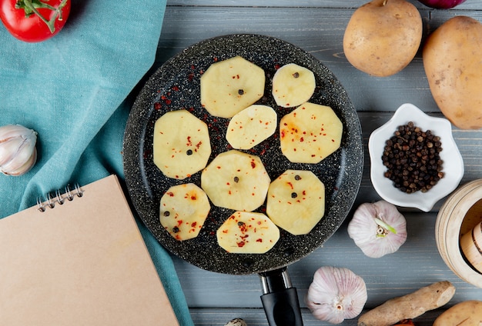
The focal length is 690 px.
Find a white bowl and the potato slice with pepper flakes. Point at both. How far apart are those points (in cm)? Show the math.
White bowl: pixel (445, 156), depth ≈ 61.5 cm
Potato slice with pepper flakes: pixel (180, 144), depth ≈ 61.3 cm
Difference across the image ≈ 23.6 cm
Depth difference = 61.5 − 61.3 = 0.2 cm
Straight-line distance = √(difference across the image² + depth difference²) = √(23.6² + 0.2²) = 23.6 cm
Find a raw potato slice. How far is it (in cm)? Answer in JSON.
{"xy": [235, 181], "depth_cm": 61.6}
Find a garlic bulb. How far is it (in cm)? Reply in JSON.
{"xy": [378, 228], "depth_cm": 60.8}
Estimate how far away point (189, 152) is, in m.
0.612
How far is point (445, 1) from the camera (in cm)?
60.2
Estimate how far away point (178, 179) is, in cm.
62.1
